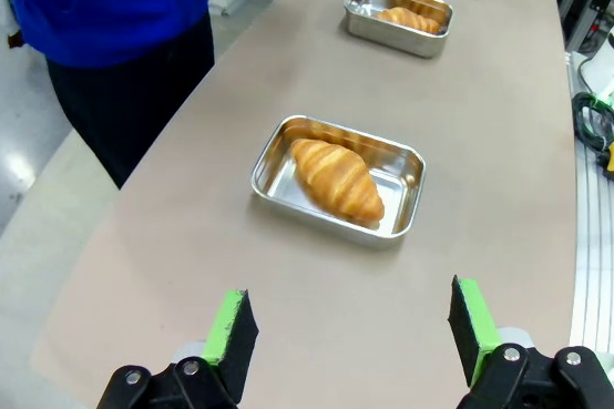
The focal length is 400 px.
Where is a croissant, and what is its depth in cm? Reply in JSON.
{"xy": [335, 174], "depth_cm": 46.8}
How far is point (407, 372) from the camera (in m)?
0.387
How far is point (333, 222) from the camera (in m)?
0.441
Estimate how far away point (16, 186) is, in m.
1.414
